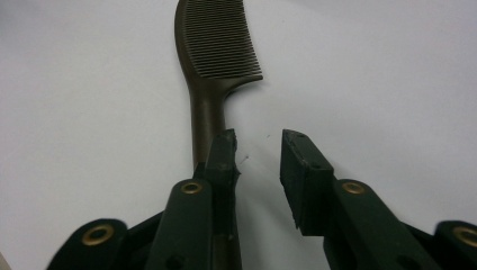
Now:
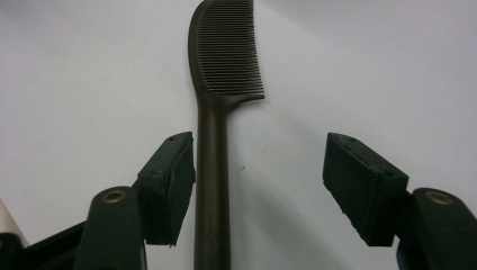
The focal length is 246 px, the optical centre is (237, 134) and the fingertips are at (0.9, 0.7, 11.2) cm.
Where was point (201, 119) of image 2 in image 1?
[195, 107]
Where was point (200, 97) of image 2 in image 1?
[191, 83]
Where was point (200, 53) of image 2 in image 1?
[189, 39]
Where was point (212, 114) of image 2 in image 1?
[205, 99]
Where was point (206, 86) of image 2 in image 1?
[197, 72]
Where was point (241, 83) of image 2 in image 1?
[235, 66]
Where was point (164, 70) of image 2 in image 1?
[152, 62]
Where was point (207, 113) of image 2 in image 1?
[200, 99]
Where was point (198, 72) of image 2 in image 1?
[187, 59]
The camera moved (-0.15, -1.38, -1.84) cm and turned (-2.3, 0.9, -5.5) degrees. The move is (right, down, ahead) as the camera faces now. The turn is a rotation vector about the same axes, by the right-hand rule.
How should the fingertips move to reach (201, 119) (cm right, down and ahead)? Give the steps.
In image 1: (195, 107)
Lens distortion: small
Corrected for the turn = (195, 107) rotated by (2.3, -0.9, 5.5) degrees = (194, 93)
Parallax in y = 93 - 119 = -26 px
Pixels from centre = 93 - 134 = -41 px
Depth = (focal length * move down - pixels from centre * move ahead) / parallax = (246 * (-1.38) - (-41) * (-1.84)) / (-26) = (-339.48 - 75.44) / (-26) = -414.92 / (-26) = 16.0 cm
Right of the camera = (x - centre x) * depth / focal length = (201 - 237) * 16.0 / 246 = -2.3 cm
Down from the camera = (y - centre y) * depth / focal length = (119 - 134) * 16.0 / 246 = -1.0 cm
Offset = (right, down, depth) - fingertips = (-2.3, -1.0, 16.0) - (0.9, 0.7, 11.2) = (-3.2, -1.7, 4.8) cm
Between the fingers? no
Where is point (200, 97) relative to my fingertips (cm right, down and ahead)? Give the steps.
In image 1: (191, 83)
Lens distortion: small
Corrected for the turn = (191, 83) rotated by (2.3, -0.9, 5.5) degrees = (192, 68)
Parallax in y = 68 - 97 = -29 px
Pixels from centre = 68 - 134 = -66 px
Depth = (focal length * move down - pixels from centre * move ahead) / parallax = (246 * (-1.38) - (-66) * (-1.84)) / (-29) = (-339.48 - 121.44) / (-29) = -460.92 / (-29) = 15.9 cm
Right of the camera = (x - centre x) * depth / focal length = (200 - 237) * 15.9 / 246 = -2.4 cm
Down from the camera = (y - centre y) * depth / focal length = (97 - 134) * 15.9 / 246 = -2.4 cm
Offset = (right, down, depth) - fingertips = (-2.4, -2.4, 15.9) - (0.9, 0.7, 11.2) = (-3.3, -3.1, 4.7) cm
Between the fingers? no
